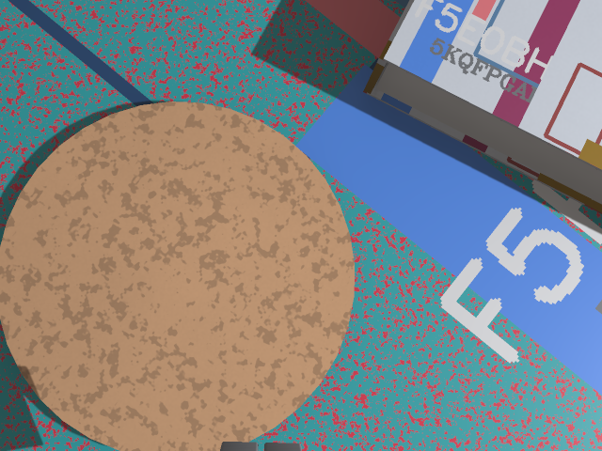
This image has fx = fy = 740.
The spot at pixel column 241, row 405 to the coaster at column 175, row 278, how far? (in centimetres)
3.4 cm
Can you estimate how far the spot at pixel column 15, row 85 is from the spot at pixel column 500, row 94? (in centimetres)
12.0 cm
How far does the camera sit from the spot at pixel column 370, row 287? (in centimetres)
18.5 cm
What's the range from the camera to the coaster at column 175, row 278? (in centimetres)
17.8 cm
Please tell me the depth of the spot at pixel column 500, row 94 as seen from the camera. (in centimetres)
16.8 cm
What depth does the camera see the spot at pixel column 480, row 302 at? (in centimetres)
18.6 cm
